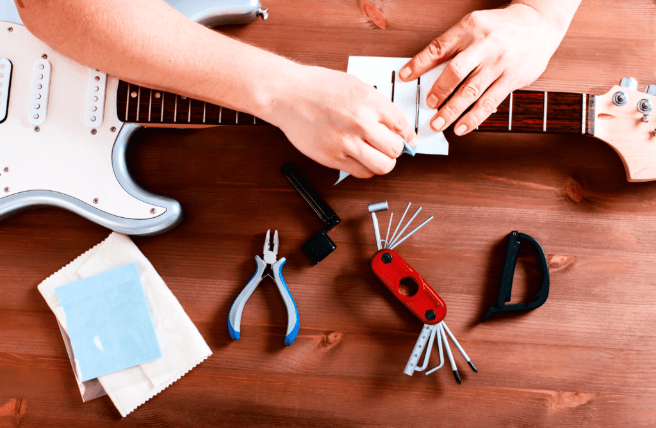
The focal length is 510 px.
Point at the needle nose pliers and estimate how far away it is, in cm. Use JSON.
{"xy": [256, 281], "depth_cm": 53.8}
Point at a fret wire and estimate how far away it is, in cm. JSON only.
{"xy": [545, 115], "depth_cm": 50.4}
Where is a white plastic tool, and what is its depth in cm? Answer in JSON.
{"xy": [403, 98], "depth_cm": 52.0}
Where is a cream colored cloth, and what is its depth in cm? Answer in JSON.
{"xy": [162, 315], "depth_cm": 55.4}
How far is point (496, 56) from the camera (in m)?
0.50
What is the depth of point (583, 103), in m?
0.50
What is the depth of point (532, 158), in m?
0.55
